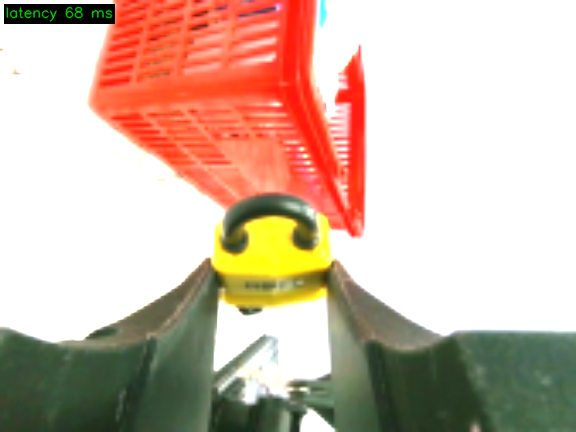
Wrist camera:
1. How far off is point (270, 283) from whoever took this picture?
13.0 cm
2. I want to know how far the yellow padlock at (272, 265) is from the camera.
12.4 cm
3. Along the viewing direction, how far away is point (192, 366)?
9.5 cm
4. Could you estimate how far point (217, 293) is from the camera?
12.8 cm
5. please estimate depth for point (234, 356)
67.0 cm
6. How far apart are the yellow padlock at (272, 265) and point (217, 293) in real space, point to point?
2.3 cm
